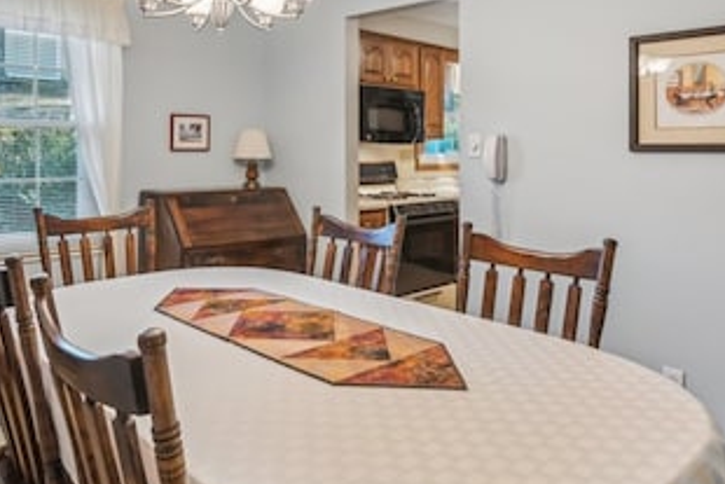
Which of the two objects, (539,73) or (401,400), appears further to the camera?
(539,73)

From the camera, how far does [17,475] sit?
164cm

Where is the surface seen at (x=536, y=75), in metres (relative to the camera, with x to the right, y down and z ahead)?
(0.79, -0.78, 3.01)

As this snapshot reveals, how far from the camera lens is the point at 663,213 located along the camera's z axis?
274cm

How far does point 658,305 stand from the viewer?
110 inches

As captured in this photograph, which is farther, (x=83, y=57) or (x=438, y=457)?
(x=83, y=57)

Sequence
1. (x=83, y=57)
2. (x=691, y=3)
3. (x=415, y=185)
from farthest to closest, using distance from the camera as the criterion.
(x=415, y=185), (x=83, y=57), (x=691, y=3)

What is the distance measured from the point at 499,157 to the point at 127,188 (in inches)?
82.0

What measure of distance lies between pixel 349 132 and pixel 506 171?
1.10 metres

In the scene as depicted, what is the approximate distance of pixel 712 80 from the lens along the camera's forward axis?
254cm

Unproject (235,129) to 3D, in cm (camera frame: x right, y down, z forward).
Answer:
(-86, -75, 413)

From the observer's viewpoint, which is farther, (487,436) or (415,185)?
(415,185)

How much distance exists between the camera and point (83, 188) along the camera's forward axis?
3426 millimetres

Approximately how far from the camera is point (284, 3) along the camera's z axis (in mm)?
1941

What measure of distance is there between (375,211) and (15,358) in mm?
3385

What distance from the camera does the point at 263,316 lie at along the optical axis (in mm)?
1928

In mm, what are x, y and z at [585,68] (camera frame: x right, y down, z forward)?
(955, -767, 2857)

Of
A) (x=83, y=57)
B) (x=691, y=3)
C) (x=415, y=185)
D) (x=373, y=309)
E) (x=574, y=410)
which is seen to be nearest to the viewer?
(x=574, y=410)

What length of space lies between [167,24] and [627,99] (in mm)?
2551

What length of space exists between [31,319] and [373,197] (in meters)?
3.72

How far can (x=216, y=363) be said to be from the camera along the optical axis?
1.56m

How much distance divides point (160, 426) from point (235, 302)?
1.28m

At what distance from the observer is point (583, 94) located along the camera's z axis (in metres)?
2.88
